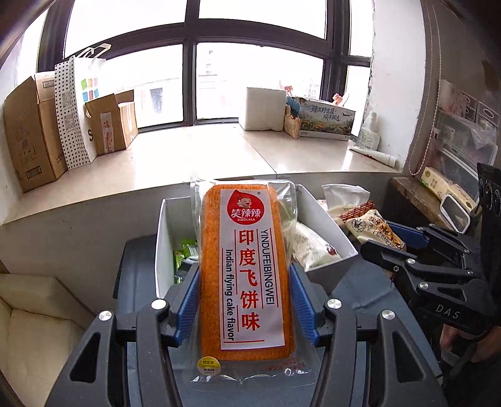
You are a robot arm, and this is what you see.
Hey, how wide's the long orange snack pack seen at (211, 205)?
My estimate is 0.053 m.

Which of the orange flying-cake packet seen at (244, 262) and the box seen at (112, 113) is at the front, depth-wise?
The orange flying-cake packet is closer.

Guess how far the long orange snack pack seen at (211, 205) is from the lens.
Roughly 0.133 m from the viewpoint.

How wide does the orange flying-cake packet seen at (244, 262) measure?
My estimate is 0.053 m.

